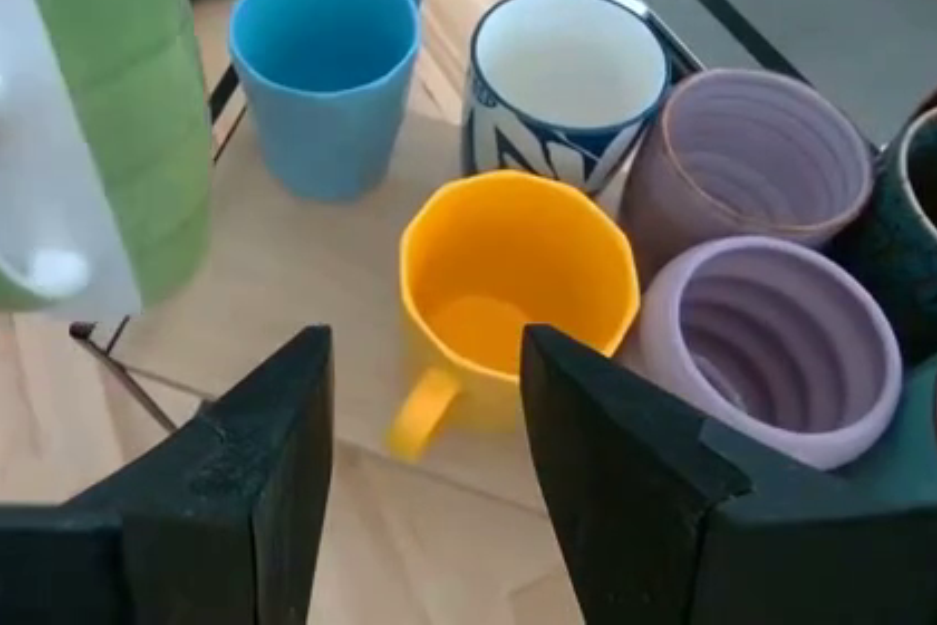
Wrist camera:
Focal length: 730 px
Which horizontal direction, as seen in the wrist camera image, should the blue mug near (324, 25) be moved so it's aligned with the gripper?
right
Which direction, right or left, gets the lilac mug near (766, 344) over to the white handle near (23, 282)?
left
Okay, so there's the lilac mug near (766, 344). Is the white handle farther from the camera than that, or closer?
closer
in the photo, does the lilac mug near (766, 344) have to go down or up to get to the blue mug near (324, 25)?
up
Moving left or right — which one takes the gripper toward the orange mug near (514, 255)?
right
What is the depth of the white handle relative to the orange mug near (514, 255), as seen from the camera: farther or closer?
closer
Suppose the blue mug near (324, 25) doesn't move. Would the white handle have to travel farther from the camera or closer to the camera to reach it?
farther
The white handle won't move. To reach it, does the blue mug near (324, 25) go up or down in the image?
down
